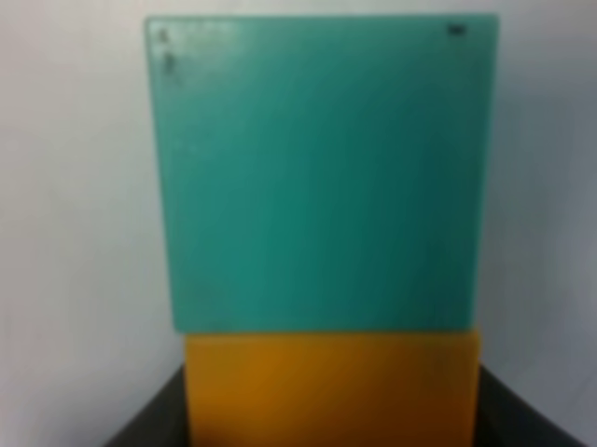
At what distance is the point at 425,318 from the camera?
86 millimetres

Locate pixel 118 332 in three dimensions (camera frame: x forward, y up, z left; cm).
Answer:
(10.8, -2.1, 3.5)

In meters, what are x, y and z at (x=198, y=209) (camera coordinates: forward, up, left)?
(0.079, 0.002, 0.014)

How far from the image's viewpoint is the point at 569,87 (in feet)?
0.319

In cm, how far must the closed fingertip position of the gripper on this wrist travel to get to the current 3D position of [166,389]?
3.2

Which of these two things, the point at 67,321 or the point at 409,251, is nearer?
the point at 409,251

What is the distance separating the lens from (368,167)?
78mm

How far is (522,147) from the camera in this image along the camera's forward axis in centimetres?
10.1

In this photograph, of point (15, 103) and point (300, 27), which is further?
point (15, 103)

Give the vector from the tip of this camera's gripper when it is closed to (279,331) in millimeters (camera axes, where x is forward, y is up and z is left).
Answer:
(-34, 14, 6)

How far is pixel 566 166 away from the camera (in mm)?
102

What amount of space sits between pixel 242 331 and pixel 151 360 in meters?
0.033

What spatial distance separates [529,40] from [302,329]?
6.0cm

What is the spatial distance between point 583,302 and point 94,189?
0.093m

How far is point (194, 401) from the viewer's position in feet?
0.298

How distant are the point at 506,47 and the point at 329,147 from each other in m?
0.040

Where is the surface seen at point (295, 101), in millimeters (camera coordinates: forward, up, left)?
(75, 16, 1)

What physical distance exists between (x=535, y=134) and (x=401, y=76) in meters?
0.039

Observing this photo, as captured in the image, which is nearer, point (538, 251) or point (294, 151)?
point (294, 151)

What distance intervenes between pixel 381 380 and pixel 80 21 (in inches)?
2.92

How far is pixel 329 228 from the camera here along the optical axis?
0.264ft

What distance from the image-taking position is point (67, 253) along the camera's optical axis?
103 mm

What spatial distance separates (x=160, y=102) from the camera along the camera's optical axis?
0.075 m

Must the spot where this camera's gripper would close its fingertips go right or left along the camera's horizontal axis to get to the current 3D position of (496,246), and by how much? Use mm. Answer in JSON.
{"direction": "right", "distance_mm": 34}
